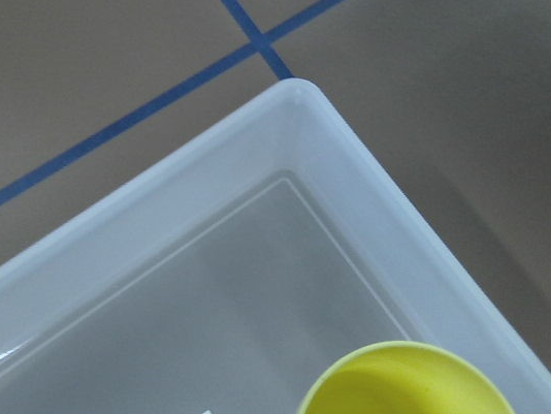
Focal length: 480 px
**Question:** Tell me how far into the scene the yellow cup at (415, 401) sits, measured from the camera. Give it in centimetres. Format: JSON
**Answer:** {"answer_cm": 22.3}

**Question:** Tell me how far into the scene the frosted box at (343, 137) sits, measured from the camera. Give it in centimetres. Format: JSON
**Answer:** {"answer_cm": 22.6}

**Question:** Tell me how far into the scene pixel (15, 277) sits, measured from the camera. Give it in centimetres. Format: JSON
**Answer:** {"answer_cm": 20.5}

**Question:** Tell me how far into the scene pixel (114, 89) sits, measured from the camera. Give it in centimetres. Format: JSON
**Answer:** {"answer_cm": 32.8}

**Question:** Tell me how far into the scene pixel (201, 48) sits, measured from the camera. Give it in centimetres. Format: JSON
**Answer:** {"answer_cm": 33.6}

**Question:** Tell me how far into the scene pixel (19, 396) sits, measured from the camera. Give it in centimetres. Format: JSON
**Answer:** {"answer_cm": 27.9}

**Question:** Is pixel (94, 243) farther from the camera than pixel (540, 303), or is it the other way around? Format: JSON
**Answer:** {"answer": "pixel (540, 303)"}

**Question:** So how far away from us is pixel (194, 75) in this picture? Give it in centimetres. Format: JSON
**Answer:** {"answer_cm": 33.1}

